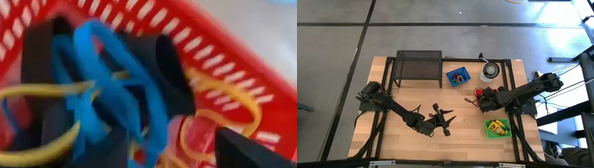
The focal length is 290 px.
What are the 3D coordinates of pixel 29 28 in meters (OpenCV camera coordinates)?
(-0.057, -0.026, 0.140)

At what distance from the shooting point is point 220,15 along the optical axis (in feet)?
0.658

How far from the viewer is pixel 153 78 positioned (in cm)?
13.2

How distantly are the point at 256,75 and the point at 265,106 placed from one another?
0.023m

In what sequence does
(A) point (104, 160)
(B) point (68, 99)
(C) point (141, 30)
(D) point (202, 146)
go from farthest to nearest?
1. (D) point (202, 146)
2. (C) point (141, 30)
3. (B) point (68, 99)
4. (A) point (104, 160)

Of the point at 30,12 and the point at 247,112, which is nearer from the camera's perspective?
the point at 30,12

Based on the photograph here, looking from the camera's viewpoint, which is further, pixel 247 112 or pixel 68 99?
pixel 247 112

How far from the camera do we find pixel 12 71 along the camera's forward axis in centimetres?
15.0

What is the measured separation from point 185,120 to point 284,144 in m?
0.057

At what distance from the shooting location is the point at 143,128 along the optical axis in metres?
0.134

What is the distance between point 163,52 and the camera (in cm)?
14.0

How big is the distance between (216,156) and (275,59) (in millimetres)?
134

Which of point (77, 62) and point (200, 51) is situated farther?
point (200, 51)

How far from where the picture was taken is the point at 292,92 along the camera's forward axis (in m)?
0.143

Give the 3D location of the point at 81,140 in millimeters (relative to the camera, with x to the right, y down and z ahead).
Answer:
(-23, 20, 102)

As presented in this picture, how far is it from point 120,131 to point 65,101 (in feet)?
0.098

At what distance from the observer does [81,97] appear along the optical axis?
11.0 cm

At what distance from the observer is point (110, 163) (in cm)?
7.4

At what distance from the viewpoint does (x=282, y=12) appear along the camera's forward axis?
0.218 metres

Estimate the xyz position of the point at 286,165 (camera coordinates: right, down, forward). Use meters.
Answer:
(0.035, 0.021, 0.075)

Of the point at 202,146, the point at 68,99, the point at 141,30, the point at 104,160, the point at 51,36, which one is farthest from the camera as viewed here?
the point at 202,146

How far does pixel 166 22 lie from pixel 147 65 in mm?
25

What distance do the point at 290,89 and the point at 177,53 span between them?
0.058 meters
